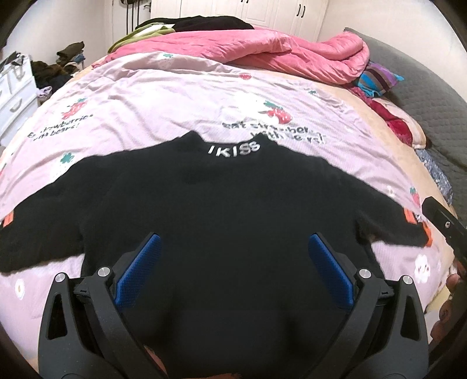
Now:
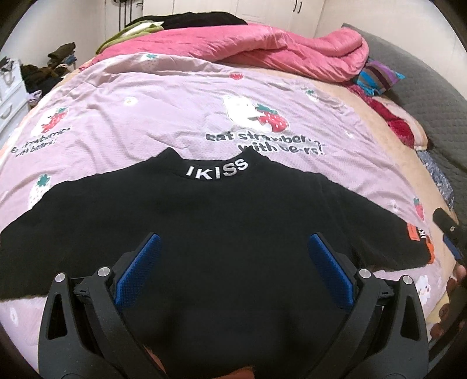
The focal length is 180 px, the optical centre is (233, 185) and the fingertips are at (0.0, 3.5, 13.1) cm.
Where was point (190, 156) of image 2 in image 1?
[209, 139]
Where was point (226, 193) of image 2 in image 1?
[242, 167]
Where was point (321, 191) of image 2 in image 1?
[323, 173]
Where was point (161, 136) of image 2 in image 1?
[183, 122]
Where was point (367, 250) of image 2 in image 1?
[368, 223]
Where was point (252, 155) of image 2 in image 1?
[263, 139]
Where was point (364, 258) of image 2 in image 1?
[365, 228]
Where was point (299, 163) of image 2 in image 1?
[303, 148]
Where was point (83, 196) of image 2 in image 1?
[112, 167]
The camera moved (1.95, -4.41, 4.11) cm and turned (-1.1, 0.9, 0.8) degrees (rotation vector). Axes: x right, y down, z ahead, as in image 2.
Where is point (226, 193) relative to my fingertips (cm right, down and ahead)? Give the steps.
Match in image 1: (242, 167)
Lens distortion: small
Corrected for the turn = (242, 167) rotated by (1.1, -0.9, -0.8) degrees = (239, 163)
Disparity in y = 163 − 193 = -30 px
Pixels from centre = 163 − 185 = -22 px
Depth = (focal length × move down − pixels from centre × move ahead) / disparity = (180 × (-4.41) − (-22) × 4.11) / (-30) = (-793.8 − (-90.42)) / (-30) = -703.38 / (-30) = 23.4 cm
Right of the camera = (x − centre x) × depth / focal length = (226 − 233) × 23.4 / 180 = -0.9 cm
Down from the camera = (y − centre y) × depth / focal length = (193 − 185) × 23.4 / 180 = 1.0 cm
Offset = (right, down, depth) − fingertips = (-0.9, 1.0, 23.4) − (0.0, 3.5, 13.1) = (-0.9, -2.5, 10.3) cm
Is that point where the fingertips would close? no
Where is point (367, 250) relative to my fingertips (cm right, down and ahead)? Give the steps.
Match in image 1: (368, 223)
Lens distortion: too large to triangulate
Depth by eye ≈ 19.9 cm
Right of the camera ≈ 20.1 cm
Down from the camera ≈ 9.8 cm
Offset = (right, down, depth) − fingertips = (20.1, 9.8, 19.9) − (0.0, 3.5, 13.1) = (20.1, 6.3, 6.8) cm
Is that point where the fingertips would close? no
